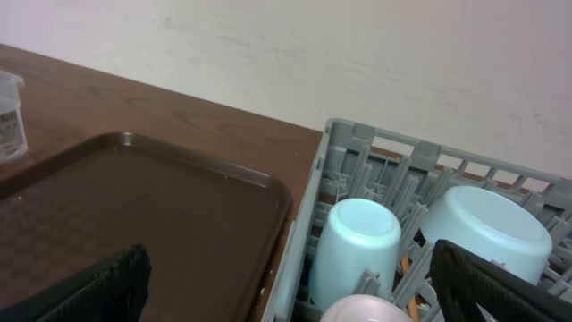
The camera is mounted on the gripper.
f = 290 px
Approach-axis distance from fingertips to the brown serving tray at (128, 190), please.
=> The approach-axis offset between the TCP and the brown serving tray at (128, 190) is 231 millimetres.
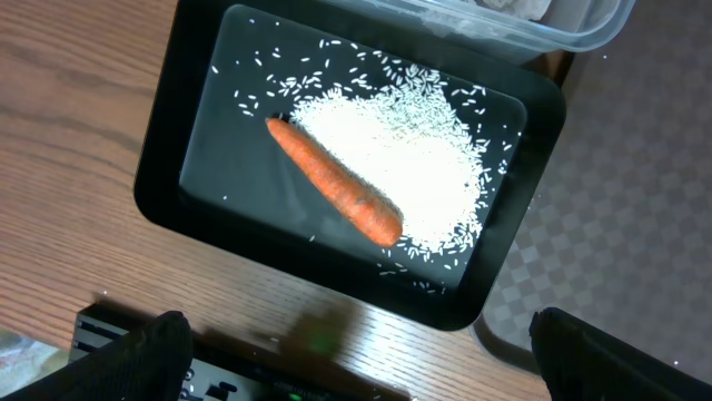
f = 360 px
Approach-axis distance from fingertips to the orange carrot at (362, 206), please.
=> The approach-axis offset between the TCP and the orange carrot at (362, 206) is 167 millimetres.
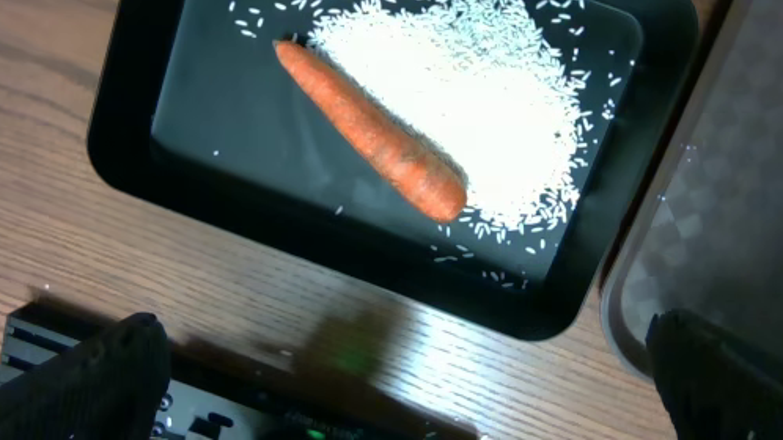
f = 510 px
Approach-axis distance from fingertips to the carrot at (420, 175), please.
=> The approach-axis offset between the TCP and the carrot at (420, 175) is 165 millimetres.
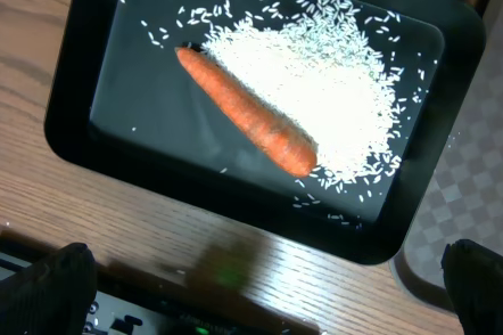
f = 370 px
Approach-axis distance from fingertips to the black tray at (108, 94), please.
=> The approach-axis offset between the TCP and the black tray at (108, 94) is 211 millimetres.
